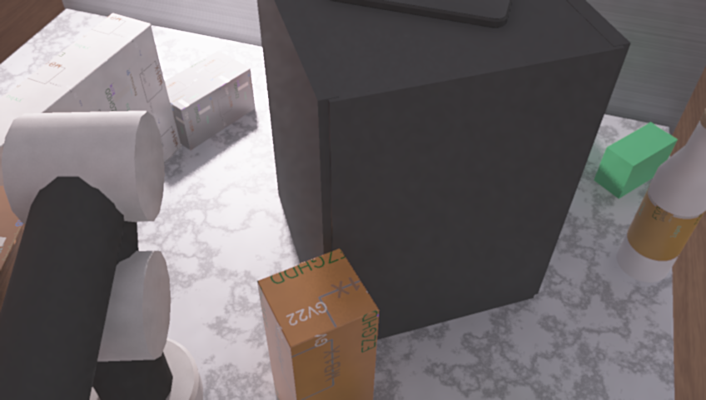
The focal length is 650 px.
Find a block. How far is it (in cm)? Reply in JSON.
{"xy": [633, 159], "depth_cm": 81.5}
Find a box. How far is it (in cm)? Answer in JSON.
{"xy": [320, 331], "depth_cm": 48.7}
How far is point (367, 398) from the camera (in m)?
0.602
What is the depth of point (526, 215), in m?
0.621
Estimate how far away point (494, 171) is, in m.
0.559
